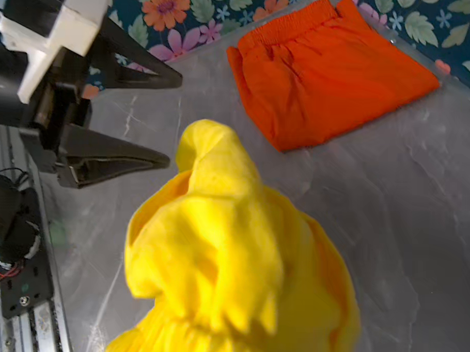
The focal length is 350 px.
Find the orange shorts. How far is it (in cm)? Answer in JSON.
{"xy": [323, 76], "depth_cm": 62.2}
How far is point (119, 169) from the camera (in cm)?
26.4
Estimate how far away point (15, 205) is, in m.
0.47
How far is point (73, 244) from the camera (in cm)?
54.8
